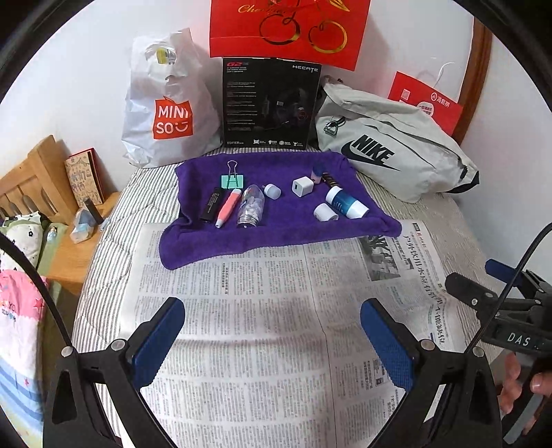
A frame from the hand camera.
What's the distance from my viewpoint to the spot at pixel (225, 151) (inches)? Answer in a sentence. In camera coordinates, the spot at pixel (225, 151) has a depth of 19.0 inches.
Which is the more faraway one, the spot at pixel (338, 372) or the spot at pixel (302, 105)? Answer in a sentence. Comparing the spot at pixel (338, 372) with the spot at pixel (302, 105), the object at greater depth is the spot at pixel (302, 105).
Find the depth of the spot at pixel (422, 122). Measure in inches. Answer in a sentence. In this image, the depth of the spot at pixel (422, 122) is roughly 13.0 inches.
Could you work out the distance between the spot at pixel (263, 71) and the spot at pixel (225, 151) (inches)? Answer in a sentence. The Euclidean distance from the spot at pixel (263, 71) to the spot at pixel (225, 151) measures 8.6 inches.
